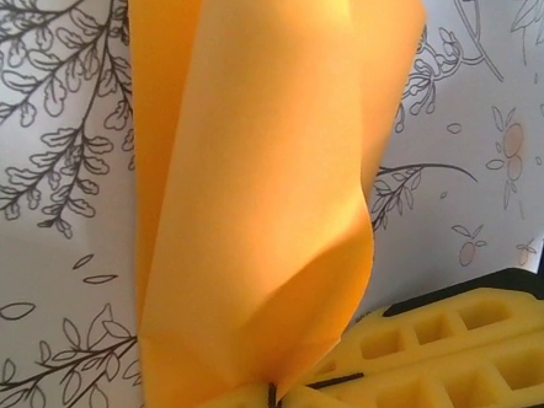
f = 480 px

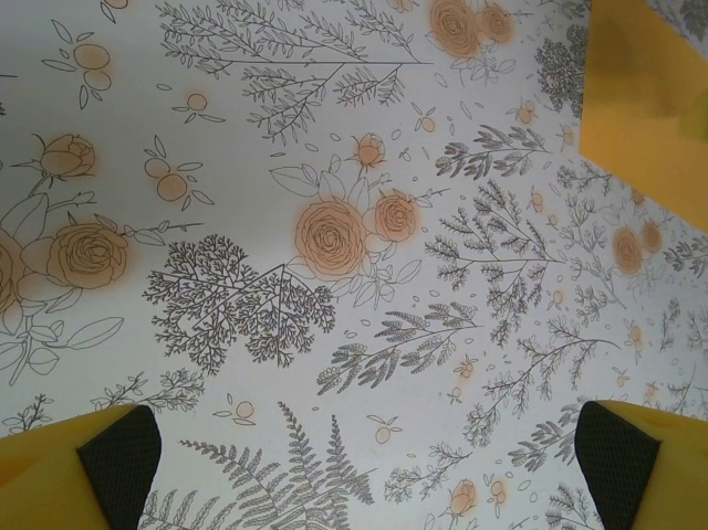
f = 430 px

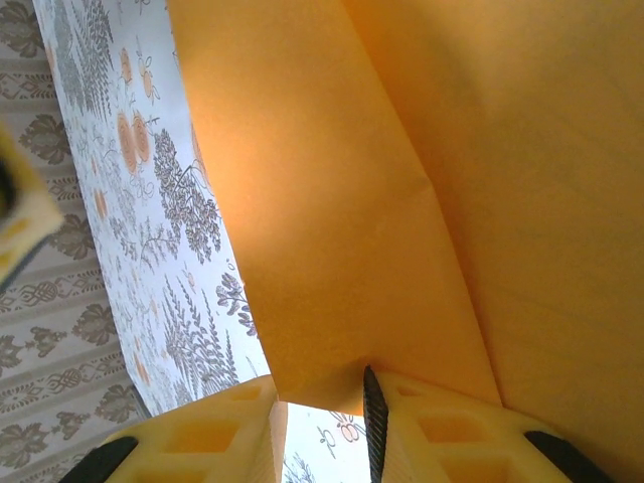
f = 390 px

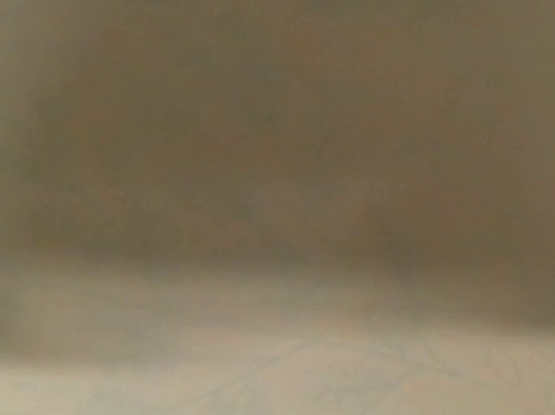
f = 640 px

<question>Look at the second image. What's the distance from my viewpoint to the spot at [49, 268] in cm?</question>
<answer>16.2 centimeters.</answer>
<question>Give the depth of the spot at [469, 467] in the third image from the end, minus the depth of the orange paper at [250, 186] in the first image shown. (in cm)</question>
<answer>17.0 centimeters.</answer>
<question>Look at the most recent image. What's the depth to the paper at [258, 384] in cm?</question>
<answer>11.9 centimeters.</answer>
